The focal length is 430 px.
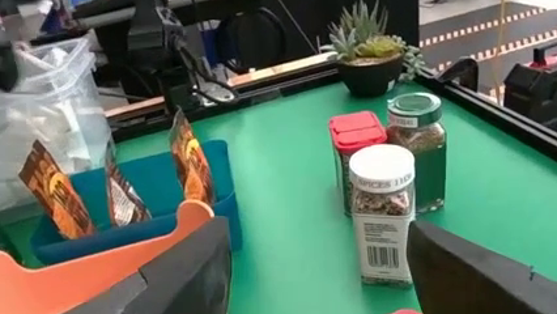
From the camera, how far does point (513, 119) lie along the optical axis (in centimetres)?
50.3

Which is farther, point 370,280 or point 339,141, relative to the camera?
point 339,141

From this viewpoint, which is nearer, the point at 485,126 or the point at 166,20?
the point at 485,126

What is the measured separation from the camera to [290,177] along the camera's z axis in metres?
0.512

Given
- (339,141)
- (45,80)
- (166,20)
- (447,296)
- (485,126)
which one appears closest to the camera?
(447,296)

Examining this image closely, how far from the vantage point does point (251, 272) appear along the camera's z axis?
1.249 feet

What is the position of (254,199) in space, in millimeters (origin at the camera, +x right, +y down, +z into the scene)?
(-27, 49, 484)

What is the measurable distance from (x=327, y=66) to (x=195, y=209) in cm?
51.6

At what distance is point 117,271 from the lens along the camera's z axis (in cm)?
35.7

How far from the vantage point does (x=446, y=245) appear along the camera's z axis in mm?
85

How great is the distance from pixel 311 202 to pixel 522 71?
1942mm

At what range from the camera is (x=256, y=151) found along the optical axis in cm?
58.7

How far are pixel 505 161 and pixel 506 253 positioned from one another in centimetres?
14.7

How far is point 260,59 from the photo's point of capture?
1728 mm

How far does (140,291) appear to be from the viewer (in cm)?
6.9

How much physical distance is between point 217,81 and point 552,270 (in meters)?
0.584

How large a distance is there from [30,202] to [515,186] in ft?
1.819

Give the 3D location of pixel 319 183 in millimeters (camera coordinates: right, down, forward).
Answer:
(47, 31, 486)

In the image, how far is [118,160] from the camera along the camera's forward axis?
651 millimetres

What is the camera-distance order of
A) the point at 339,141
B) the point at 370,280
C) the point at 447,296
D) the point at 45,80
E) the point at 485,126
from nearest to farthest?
the point at 447,296, the point at 370,280, the point at 339,141, the point at 45,80, the point at 485,126

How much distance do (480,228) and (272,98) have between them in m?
0.442

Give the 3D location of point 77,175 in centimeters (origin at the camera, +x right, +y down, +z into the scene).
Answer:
(-21.6, 2.1, 45.7)

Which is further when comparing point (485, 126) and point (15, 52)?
point (485, 126)
